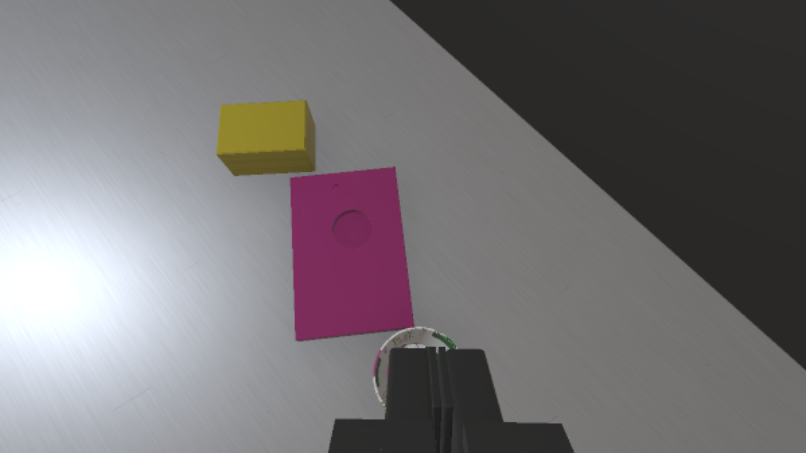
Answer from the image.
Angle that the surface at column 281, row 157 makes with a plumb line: 1 deg
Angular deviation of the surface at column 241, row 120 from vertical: 90 deg
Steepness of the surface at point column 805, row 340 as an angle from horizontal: 90 deg
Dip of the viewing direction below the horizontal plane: 72 deg
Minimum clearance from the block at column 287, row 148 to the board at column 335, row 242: 0.9 centimeters
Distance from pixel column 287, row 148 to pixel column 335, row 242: 8.7 centimeters
